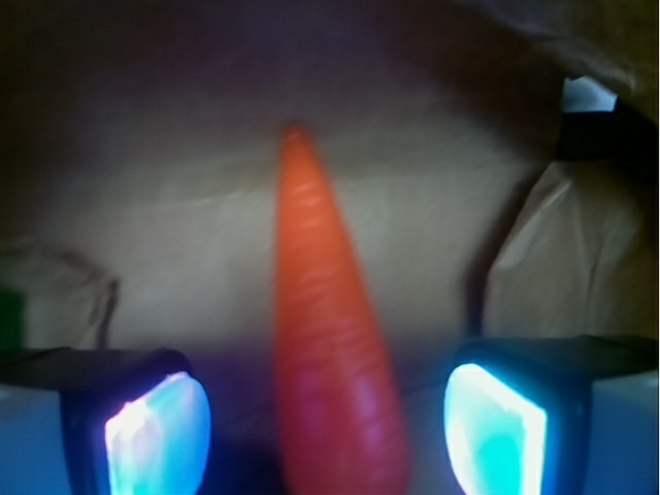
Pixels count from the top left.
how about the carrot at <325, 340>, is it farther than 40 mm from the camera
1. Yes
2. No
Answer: 1.
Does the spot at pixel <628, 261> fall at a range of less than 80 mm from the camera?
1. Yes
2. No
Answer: 2.
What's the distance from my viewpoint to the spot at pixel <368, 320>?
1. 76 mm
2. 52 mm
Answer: 1.
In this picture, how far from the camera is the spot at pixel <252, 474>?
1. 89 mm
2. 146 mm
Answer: 1.
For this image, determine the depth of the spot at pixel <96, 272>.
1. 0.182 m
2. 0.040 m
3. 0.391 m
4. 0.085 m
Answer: 4.
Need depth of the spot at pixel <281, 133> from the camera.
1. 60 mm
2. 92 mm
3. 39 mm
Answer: 2.
